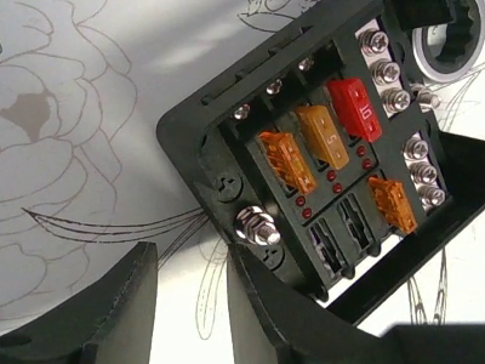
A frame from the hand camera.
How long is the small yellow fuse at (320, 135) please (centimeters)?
1.9
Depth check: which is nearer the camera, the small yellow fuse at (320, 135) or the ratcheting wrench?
small yellow fuse
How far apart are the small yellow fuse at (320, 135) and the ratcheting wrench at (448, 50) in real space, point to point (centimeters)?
8.8
